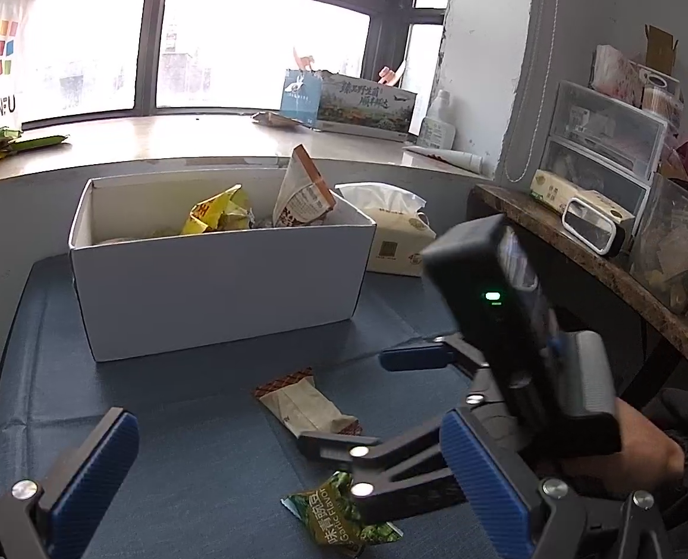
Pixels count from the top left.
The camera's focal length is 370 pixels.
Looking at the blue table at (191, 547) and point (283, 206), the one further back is point (283, 206).
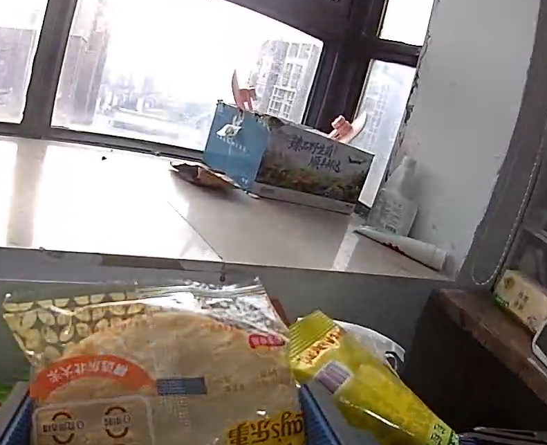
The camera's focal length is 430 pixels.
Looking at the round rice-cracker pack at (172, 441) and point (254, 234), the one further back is point (254, 234).
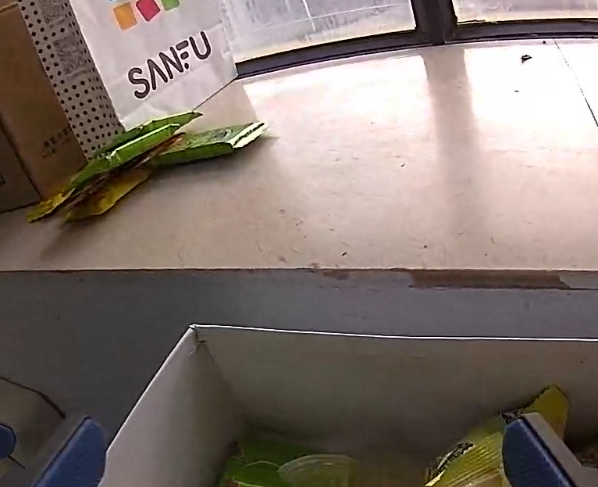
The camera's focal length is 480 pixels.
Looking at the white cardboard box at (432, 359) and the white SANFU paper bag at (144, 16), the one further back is the white SANFU paper bag.
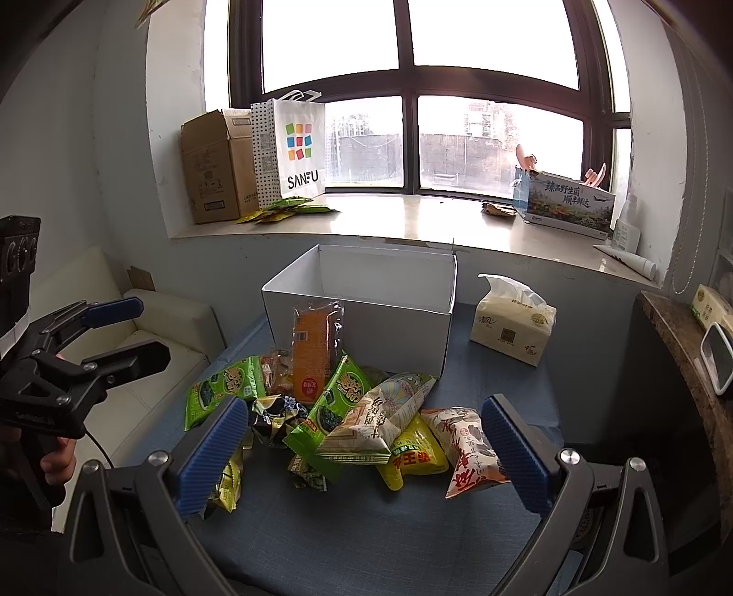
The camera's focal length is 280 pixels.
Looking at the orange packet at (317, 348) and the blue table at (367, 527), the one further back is the orange packet.
